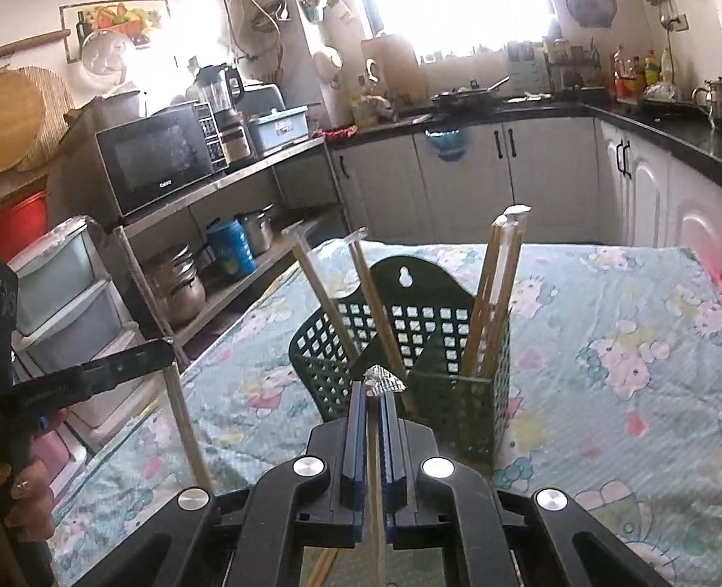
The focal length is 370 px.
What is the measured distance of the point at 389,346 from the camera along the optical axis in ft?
1.04

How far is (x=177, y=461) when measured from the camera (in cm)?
37.1

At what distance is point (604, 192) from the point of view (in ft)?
4.19

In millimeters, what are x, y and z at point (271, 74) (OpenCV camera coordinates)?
(-521, -1258, 1795)

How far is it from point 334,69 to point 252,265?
134.6 centimetres

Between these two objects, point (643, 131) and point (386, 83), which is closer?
point (643, 131)

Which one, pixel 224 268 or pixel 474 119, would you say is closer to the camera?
pixel 224 268

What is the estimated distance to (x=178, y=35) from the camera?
1.27 metres

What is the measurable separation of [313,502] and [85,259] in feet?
3.37

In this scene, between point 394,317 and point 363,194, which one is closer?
point 394,317

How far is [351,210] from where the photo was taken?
1908 mm

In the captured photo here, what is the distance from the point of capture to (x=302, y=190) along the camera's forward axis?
6.336 feet

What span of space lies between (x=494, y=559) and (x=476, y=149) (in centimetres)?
167.0

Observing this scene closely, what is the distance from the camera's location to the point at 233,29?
1.53 m

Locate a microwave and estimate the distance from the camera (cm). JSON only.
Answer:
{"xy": [159, 162], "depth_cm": 94.7}

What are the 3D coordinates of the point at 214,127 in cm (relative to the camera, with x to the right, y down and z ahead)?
(-52.2, -59.2, 114.1)

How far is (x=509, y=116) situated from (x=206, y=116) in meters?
1.21

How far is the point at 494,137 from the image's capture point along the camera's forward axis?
4.691 feet
